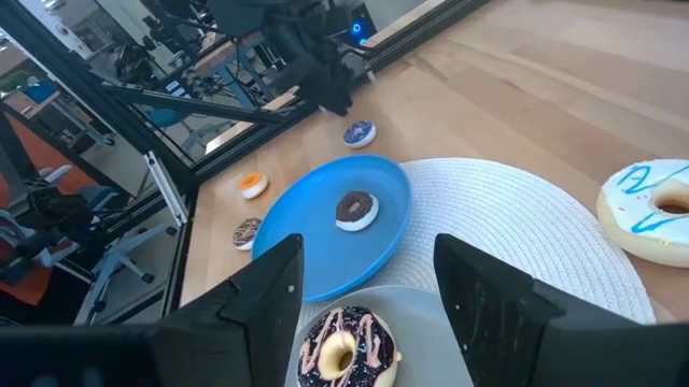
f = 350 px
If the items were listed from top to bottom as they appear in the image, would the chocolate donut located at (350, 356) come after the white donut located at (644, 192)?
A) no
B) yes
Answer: B)
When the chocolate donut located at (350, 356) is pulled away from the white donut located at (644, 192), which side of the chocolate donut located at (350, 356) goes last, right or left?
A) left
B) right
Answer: B)
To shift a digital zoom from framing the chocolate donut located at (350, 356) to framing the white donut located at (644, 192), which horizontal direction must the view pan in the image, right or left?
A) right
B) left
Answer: A)
